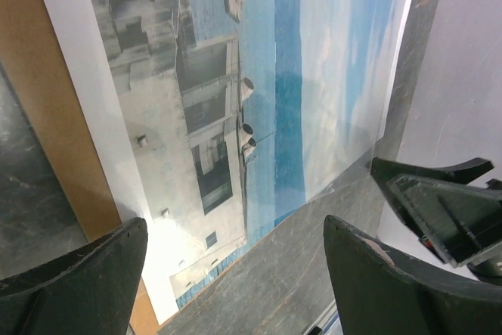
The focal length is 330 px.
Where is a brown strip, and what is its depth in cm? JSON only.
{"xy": [14, 20], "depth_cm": 9.5}
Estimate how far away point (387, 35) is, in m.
0.277
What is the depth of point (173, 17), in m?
0.128
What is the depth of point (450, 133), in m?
0.427
